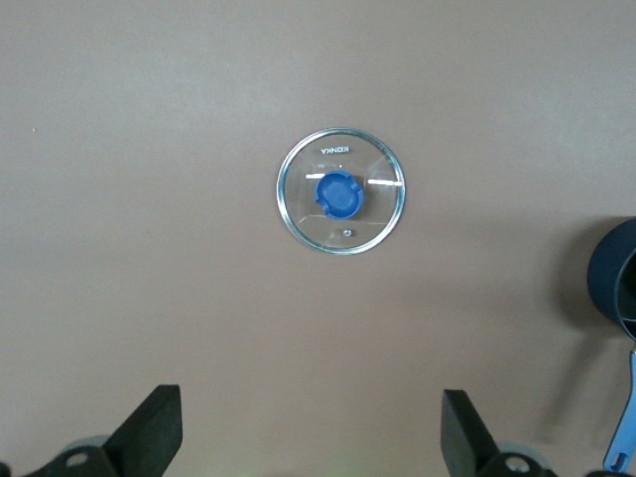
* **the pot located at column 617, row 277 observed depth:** 20.2 inches
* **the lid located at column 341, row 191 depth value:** 21.8 inches
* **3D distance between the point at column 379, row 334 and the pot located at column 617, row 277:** 12.4 inches
